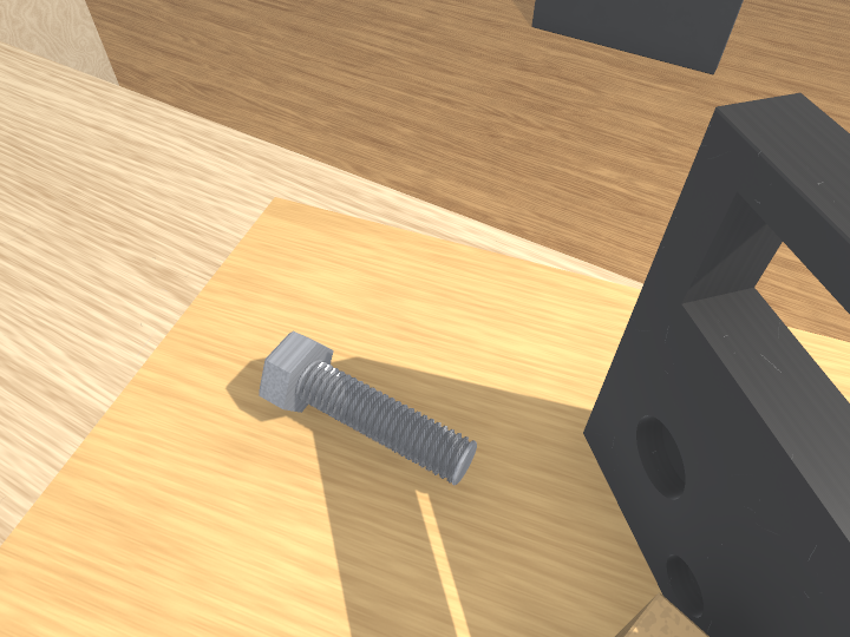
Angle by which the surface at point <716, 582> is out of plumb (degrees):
0°
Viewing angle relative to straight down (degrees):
39°
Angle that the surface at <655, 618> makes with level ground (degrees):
0°
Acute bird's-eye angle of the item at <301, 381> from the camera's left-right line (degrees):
31°
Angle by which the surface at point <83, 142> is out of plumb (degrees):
90°
